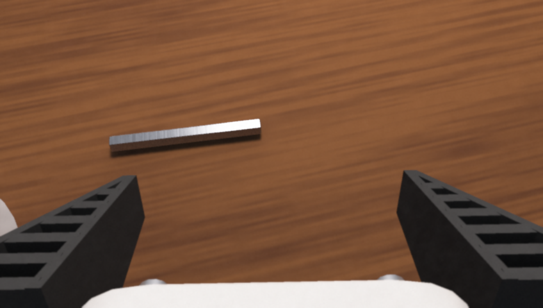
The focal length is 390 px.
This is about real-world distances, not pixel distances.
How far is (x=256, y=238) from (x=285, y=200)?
0.074 ft

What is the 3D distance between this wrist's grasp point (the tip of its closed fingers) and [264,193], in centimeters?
7.6

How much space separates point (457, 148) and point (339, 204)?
6.8cm

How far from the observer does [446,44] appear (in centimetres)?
22.4

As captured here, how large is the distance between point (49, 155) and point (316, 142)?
0.435 ft

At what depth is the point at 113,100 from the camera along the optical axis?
0.206m

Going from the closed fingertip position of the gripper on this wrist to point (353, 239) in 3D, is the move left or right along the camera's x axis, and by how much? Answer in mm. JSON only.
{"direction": "right", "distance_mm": 38}

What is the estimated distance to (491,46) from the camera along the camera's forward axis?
0.734 ft

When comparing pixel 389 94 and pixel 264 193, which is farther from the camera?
pixel 389 94

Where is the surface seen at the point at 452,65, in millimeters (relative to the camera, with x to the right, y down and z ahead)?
(100, -49, 218)

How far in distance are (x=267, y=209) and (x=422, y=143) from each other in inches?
3.39

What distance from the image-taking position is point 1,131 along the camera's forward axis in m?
0.199

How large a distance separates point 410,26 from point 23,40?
0.720 feet

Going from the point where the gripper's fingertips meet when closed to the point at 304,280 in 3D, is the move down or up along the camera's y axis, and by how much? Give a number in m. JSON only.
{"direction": "down", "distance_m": 0.044}

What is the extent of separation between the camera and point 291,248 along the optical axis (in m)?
0.179

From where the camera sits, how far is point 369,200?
188 millimetres

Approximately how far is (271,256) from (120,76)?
12.5cm

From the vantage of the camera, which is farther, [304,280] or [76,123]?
[76,123]

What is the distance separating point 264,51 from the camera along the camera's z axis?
0.721 feet

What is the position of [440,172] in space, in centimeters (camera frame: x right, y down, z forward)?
(8.3, 0.9, 19.4)

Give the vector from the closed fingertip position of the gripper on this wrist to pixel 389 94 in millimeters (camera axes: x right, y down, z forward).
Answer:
(63, -43, 98)

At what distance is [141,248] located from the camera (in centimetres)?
17.8

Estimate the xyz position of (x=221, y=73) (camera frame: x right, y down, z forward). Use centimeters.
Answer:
(-2.7, -4.4, 21.4)

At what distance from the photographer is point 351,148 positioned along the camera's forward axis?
19.8 cm
